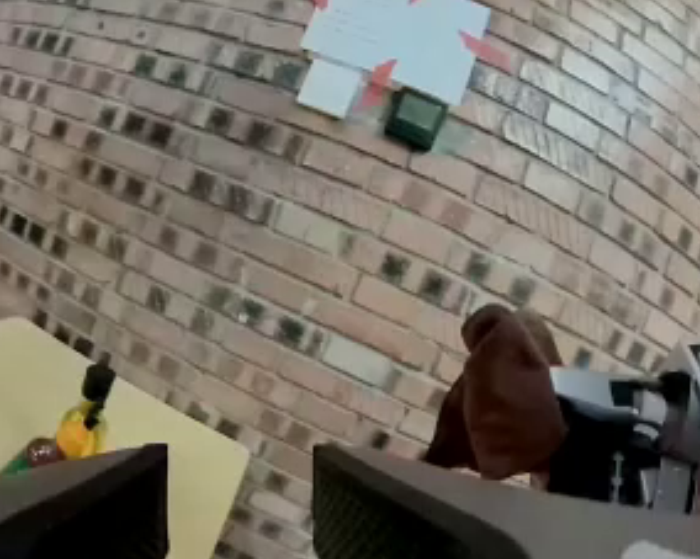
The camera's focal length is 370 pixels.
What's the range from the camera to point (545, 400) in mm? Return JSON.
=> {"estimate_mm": 251}
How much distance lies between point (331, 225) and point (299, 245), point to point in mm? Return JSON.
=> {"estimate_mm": 66}
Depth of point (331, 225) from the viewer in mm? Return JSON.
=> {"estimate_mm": 648}
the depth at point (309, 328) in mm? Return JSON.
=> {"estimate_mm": 667}
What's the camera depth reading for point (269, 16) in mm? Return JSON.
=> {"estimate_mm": 598}
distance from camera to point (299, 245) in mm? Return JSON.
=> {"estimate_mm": 649}
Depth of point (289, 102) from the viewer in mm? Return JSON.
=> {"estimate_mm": 620}
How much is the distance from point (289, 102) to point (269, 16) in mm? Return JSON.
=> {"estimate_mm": 182}
